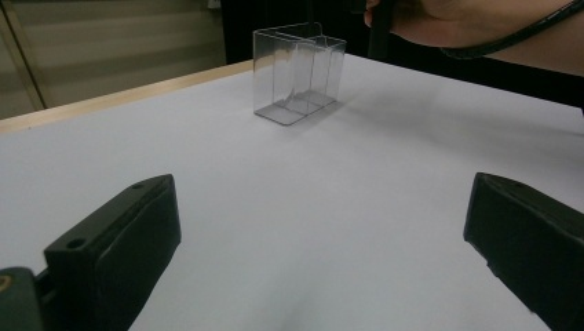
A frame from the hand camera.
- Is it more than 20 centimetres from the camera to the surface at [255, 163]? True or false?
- True
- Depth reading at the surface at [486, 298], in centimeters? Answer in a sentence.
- The distance between the lens and the surface at [486, 298] is 19.0 centimetres.
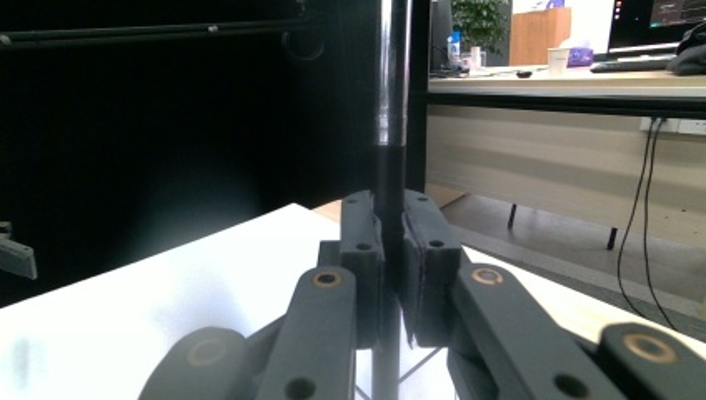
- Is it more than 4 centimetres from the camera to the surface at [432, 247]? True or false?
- True
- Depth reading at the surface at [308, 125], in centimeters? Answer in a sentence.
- The distance between the lens and the surface at [308, 125] is 135.3 centimetres.
